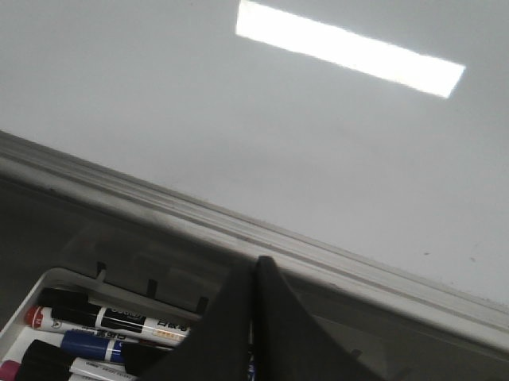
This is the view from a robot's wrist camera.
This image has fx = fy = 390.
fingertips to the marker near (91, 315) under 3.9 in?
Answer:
Nope
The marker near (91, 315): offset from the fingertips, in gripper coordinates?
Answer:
Left 4.6 in, down 4.6 in and forward 5.2 in
